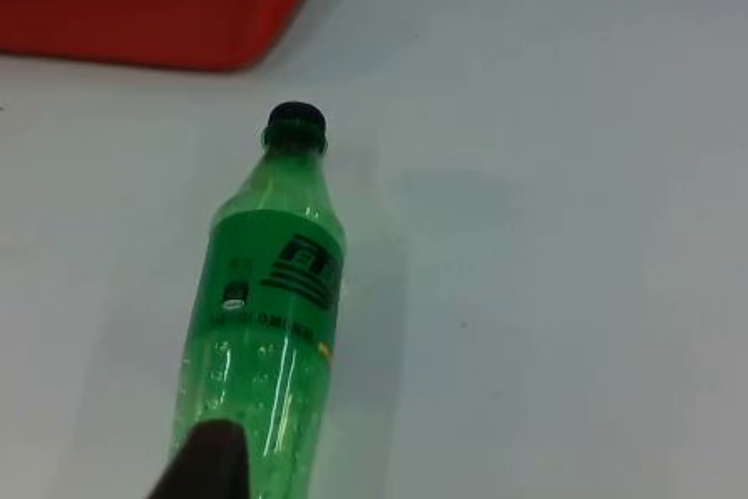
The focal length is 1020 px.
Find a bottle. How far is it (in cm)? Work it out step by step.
Pixel: (255, 372)
Edge pixels: (187, 333), (332, 348)
Size in the image = √((332 - 187)² + (348 - 333)²) = 146 px
Real size ≈ 5.8 cm
Distance = focal length · real size / size in the image = 1020 · 5.8 / 146 = 40.5 cm
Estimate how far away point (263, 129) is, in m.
0.541
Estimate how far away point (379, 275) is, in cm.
47.9
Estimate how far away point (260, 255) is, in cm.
41.3
